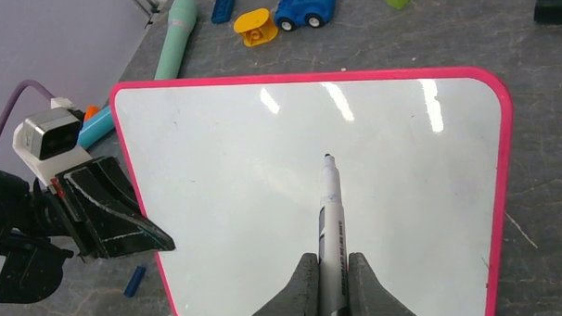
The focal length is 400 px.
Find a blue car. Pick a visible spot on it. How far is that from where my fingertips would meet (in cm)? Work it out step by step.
Where the fingertips would meet: pixel (337, 261), depth ≈ 14.9 cm
Blue car: pixel (305, 9), depth ≈ 58.7 cm
Forward = object depth - fingertip depth = 58.7 - 14.9 = 43.8 cm
Right of the fingertips ≈ -5.0 cm
Down from the fingertips ≈ -32.1 cm
Straight-line distance = √(forward² + right² + down²) = √(43.8² + (-5.0)² + (-32.1)²) = 54.5 cm
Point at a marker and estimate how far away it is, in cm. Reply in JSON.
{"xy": [332, 253], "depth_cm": 13.3}
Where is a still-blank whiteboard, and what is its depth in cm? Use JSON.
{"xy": [228, 139], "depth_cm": 31.6}
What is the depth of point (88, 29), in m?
0.756
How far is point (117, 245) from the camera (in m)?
0.420
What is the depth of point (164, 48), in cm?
67.5
